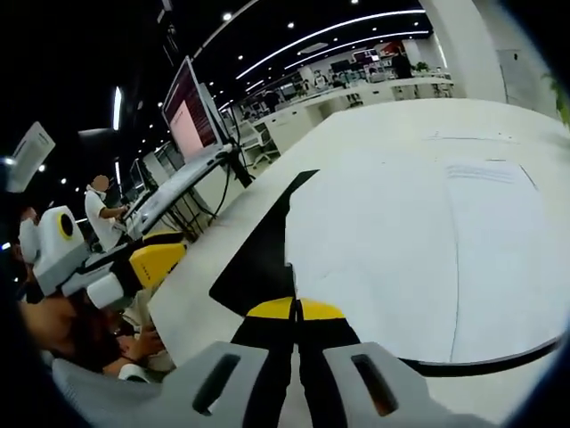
> How far from the camera would you say the point at x=385, y=192 is? Use centimetres. Digits only.
24.0
> Is the point at x=286, y=276 nearer than 11 centimeters to the camera or not? (yes/no)
no
> depth from camera for the point at x=447, y=246
Use centimetres. Digits only.
13.3
> Check which of the point at x=307, y=89 and the point at x=319, y=262 is farther from the camera.
point at x=307, y=89
> Find the depth of the point at x=254, y=144. Use centimetres. Digits only.
296.5
> Please estimate how far the point at x=286, y=276 lies from the point at x=319, y=262. Use centimetres. Digits only.
4.1
> how far away is the point at x=358, y=101 from the point at x=385, y=192
Use centimetres. Digits only.
573.4
